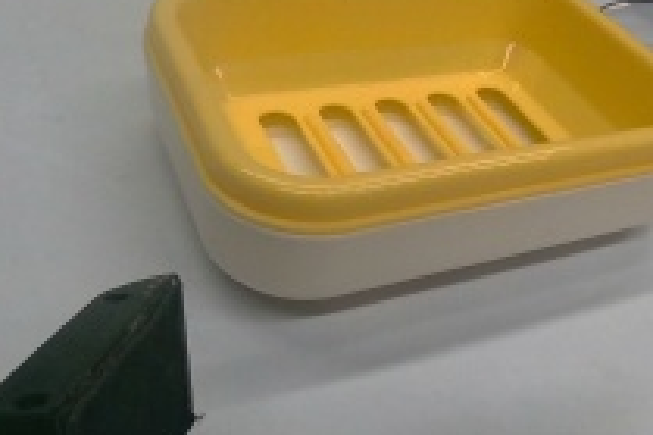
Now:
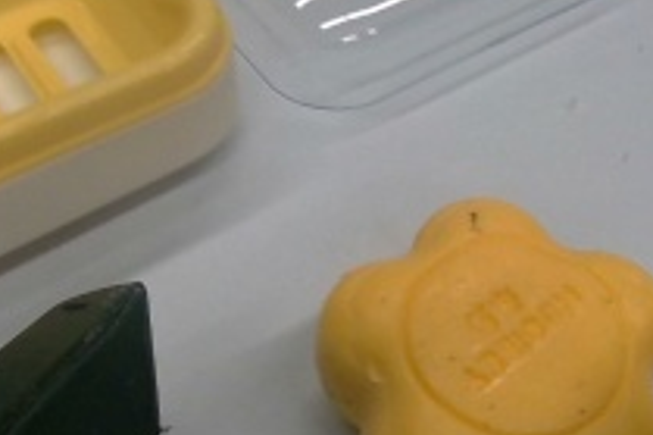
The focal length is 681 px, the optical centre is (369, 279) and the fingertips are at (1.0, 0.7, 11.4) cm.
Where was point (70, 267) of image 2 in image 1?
[525, 289]
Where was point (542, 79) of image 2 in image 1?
out of view
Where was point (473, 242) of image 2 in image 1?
out of view
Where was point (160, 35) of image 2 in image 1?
[623, 117]
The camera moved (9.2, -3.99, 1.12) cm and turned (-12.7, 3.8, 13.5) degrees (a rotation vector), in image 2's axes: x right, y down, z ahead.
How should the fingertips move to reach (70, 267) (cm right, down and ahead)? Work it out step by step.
Match in image 1: (525, 289)
Lens distortion: small
Corrected for the turn = (525, 289) rotated by (12.7, -3.8, -13.5) degrees = (462, 106)
Shift in x = 462 − 70 = 392 px
Pixels from centre = 462 − 369 = 93 px
Depth = (focal length × move right − pixels from centre × move ahead) ÷ shift = (681 × 9.2 − 93 × 1.12) ÷ 392 = (6265.2 − 104.16) ÷ 392 = 6161.04 ÷ 392 = 15.7 cm
Right of the camera = (x − centre x) × depth ÷ focal length = (70 − 369) × 15.7 ÷ 681 = -6.9 cm
Down from the camera = (y − centre y) × depth ÷ focal length = (267 − 279) × 15.7 ÷ 681 = -0.3 cm
Offset = (right, down, depth) − fingertips = (-6.9, -0.3, 15.7) − (1.0, 0.7, 11.4) = (-7.9, -1.0, 4.3) cm
Would closing now pinch that exact spot? no
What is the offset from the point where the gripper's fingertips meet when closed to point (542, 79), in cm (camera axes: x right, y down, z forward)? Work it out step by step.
Match in image 1: out of view, so can't triangulate
Depth ≈ 19.5 cm
Right of the camera = (x − centre x) × depth ÷ focal length = (542 − 369) × 19.5 ÷ 681 = 5.0 cm
Down from the camera = (y − centre y) × depth ÷ focal length = (79 − 279) × 19.5 ÷ 681 = -5.7 cm
Offset = (right, down, depth) − fingertips = (5.0, -5.7, 19.5) − (1.0, 0.7, 11.4) = (4.0, -6.4, 8.1) cm
Would closing now pinch that exact spot? no
